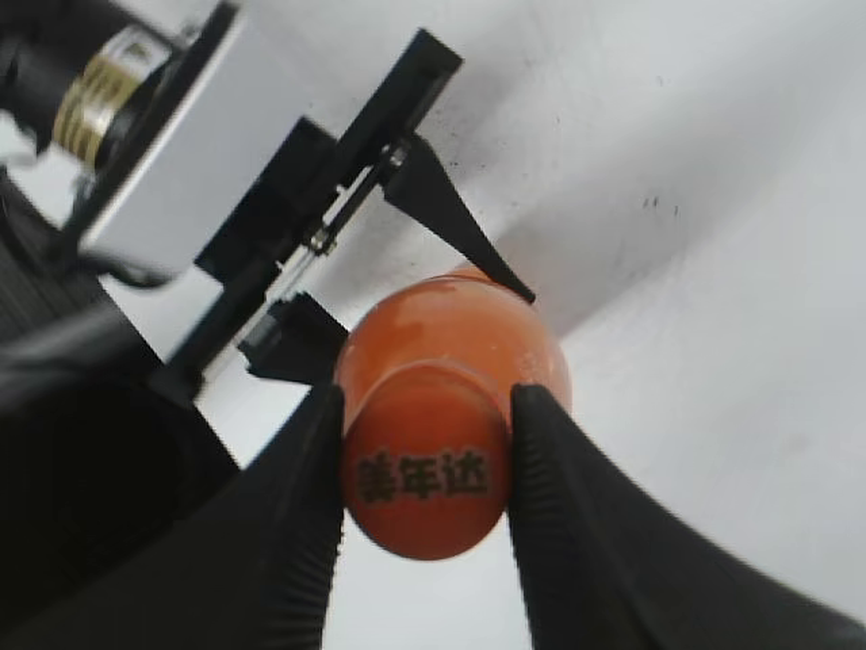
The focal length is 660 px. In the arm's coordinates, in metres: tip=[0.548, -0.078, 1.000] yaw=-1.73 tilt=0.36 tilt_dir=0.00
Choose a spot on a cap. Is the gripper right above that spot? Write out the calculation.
Cap: at (426, 474)
Where the gripper would land: (429, 439)
Error right in the image ≈ -0.001 m
Error up in the image ≈ -0.002 m
Image right, in the arm's axes = (cos(yaw), sin(yaw)) = (cos(-1.73), sin(-1.73)) = (-0.159, -0.987)
Image up, in the arm's axes = (-sin(yaw), cos(yaw)) = (0.987, -0.159)
Move = error right × image right + error up × image up = -0.001 × (-0.159, -0.987) + (-0.002) × (0.987, -0.159) = (-0.002, 0.001) m
Goal = tip + move = (0.548, -0.078) + (-0.002, 0.001) = (0.546, -0.077) m
Distance to move = √((-0.002)² + 0.001²) = 0.002 m
Lined up (within 0.02 m)? 0.002 < 0.02, so yes
